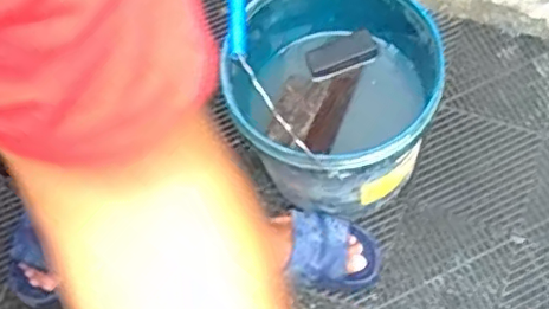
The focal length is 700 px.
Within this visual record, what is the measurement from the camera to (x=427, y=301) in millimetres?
1159

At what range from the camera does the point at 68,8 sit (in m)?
0.25

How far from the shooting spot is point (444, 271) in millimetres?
1174

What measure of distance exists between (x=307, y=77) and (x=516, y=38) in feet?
1.58

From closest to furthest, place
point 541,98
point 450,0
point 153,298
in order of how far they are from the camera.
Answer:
point 153,298 → point 541,98 → point 450,0

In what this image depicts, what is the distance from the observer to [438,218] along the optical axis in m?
1.20

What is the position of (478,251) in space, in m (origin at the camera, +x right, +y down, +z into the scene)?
(0.348, 0.166, 1.172)

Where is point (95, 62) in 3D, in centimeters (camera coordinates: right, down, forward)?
(-6.4, -3.3, 26.4)

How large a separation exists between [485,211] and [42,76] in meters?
1.04

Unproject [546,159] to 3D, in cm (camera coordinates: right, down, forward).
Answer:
(49.2, 0.9, 122.7)

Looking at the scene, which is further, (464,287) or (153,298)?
(464,287)

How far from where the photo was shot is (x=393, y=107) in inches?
45.85

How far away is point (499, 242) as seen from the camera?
1.17 meters

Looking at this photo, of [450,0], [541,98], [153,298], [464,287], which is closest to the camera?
[153,298]

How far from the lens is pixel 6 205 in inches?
52.16

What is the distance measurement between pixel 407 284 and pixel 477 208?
7.05 inches

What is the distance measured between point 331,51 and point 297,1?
102 millimetres

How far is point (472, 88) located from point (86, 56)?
114.6 centimetres

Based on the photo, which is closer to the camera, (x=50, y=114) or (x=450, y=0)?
(x=50, y=114)

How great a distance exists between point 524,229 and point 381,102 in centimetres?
33.0

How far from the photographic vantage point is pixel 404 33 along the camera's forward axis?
1.11 metres

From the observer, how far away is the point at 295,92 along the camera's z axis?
3.761 feet
